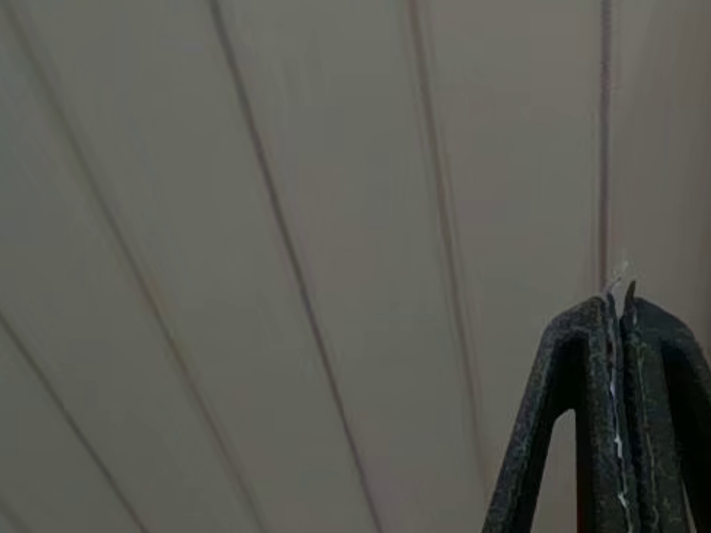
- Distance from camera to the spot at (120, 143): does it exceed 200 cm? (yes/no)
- no
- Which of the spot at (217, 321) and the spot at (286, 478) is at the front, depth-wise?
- the spot at (217, 321)
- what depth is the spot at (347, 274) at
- 82.1 cm
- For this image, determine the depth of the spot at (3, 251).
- 83.2 cm
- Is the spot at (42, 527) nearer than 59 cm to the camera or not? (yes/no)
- no
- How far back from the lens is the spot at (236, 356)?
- 90.8 cm
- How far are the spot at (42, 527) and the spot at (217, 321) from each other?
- 43.4 cm
